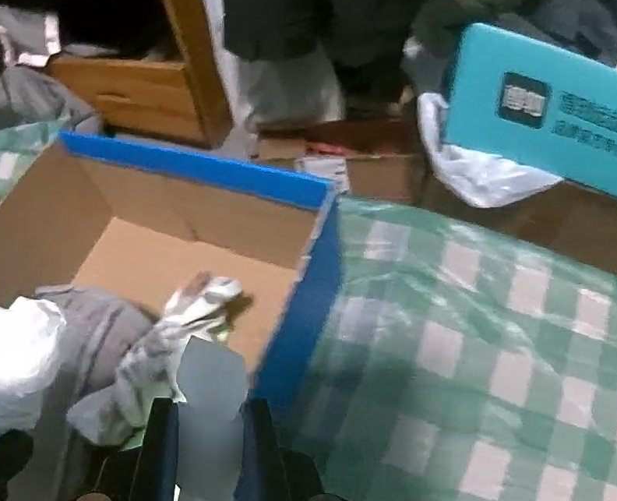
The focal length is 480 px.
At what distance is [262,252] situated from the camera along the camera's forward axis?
36.0cm

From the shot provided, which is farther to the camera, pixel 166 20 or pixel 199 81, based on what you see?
pixel 166 20

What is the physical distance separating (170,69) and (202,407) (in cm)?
78.1

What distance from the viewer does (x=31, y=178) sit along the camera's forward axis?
12.30 inches

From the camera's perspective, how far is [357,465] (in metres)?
0.28

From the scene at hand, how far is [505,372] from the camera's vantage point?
31.8cm

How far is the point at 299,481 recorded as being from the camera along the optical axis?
0.279 feet

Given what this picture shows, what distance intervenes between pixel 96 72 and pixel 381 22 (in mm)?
605

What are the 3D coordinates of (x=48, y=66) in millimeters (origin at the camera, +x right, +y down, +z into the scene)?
(-520, -402, 849)

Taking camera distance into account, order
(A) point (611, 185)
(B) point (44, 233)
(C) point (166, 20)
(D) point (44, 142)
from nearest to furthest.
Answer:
(B) point (44, 233) < (A) point (611, 185) < (D) point (44, 142) < (C) point (166, 20)

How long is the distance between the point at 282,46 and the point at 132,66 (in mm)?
406

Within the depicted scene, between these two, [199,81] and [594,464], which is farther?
[199,81]

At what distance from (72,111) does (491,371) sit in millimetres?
902

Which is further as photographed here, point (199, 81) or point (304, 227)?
point (199, 81)

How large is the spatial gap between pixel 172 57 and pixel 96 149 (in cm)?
54.7

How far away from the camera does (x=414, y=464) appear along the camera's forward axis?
28.4 cm

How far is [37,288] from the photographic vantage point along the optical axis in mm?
306

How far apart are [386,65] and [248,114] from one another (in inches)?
11.11

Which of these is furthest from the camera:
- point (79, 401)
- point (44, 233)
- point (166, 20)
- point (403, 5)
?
point (166, 20)

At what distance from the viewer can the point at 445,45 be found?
44.9 cm

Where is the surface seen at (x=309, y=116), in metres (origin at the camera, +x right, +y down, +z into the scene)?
(0.008, -0.237, 0.835)

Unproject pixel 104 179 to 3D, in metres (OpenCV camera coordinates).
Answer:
(-0.160, -0.059, 0.358)

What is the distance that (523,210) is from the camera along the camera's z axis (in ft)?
1.79
